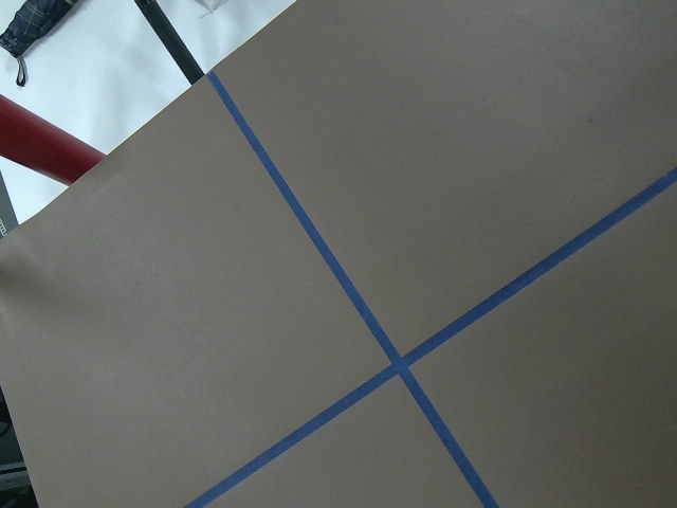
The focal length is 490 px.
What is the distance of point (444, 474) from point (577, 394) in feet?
0.40

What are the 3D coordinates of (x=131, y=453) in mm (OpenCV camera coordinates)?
(-206, 196, 489)

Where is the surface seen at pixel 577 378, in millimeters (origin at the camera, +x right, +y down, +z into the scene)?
(186, 95, 385)

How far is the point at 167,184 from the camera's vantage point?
55.2cm

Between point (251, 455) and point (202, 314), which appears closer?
point (251, 455)

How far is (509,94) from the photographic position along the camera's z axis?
0.45 meters

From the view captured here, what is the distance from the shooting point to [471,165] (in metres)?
0.45

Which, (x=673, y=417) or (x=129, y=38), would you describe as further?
(x=129, y=38)

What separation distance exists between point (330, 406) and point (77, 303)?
0.32 metres

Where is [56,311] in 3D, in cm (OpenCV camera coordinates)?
(-32.1, 6.2, 55.9)

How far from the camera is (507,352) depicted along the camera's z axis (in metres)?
0.41

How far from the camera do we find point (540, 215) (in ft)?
1.38

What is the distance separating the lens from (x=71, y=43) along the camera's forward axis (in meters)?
0.81

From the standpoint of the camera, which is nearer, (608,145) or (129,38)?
(608,145)

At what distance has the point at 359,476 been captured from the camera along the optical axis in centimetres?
41.8

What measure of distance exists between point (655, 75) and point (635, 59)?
22 mm

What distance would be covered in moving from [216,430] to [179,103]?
1.201ft

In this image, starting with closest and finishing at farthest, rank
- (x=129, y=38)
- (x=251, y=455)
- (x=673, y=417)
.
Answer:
1. (x=673, y=417)
2. (x=251, y=455)
3. (x=129, y=38)

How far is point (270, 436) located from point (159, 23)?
1.671 ft

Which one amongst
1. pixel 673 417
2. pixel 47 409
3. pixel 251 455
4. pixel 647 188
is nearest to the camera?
pixel 673 417

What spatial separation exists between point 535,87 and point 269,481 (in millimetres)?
430

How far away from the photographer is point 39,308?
0.57 metres

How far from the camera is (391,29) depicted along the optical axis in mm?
508
